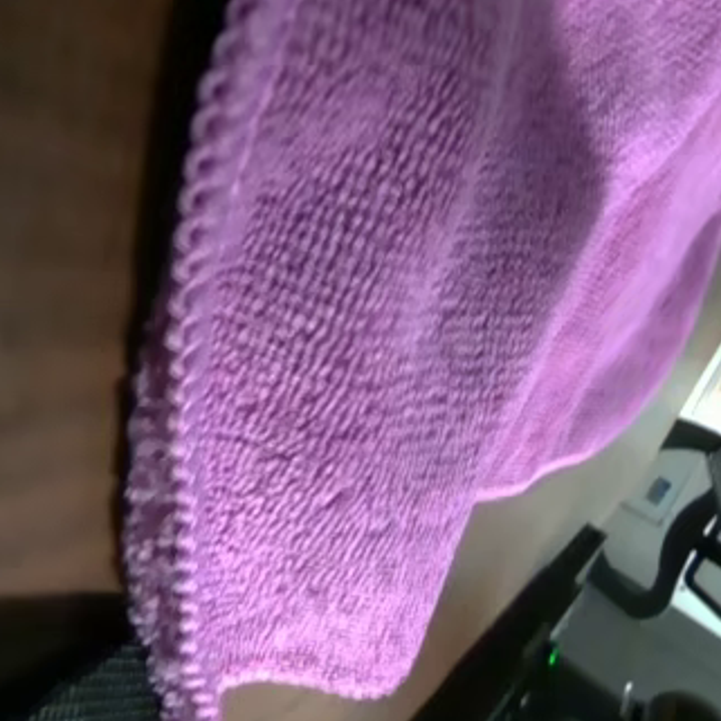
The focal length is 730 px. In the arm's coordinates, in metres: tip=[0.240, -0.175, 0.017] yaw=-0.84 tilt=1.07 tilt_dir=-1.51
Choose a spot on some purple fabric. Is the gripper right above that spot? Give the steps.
Purple fabric: pixel (472, 162)
Going straight down, the gripper lands at: (317, 553)
Error right in the image ≈ 0.043 m
Error up in the image ≈ 0.036 m
Image right, in the arm's axes = (cos(yaw), sin(yaw)) = (cos(-0.84), sin(-0.84)) = (0.667, -0.745)
Image up, in the arm's axes = (-sin(yaw), cos(yaw)) = (0.745, 0.667)
Move = error right · image right + error up · image up = 0.043 · (0.667, -0.745) + 0.036 · (0.745, 0.667) = (0.056, -0.008) m
Target = tip + move = (0.240, -0.175) + (0.056, -0.008) = (0.296, -0.183) m
Length of the move = √(0.056² + (-0.008)²) = 0.057 m
Lined up (within 0.02 m)? 0.057 ≥ 0.02, so no
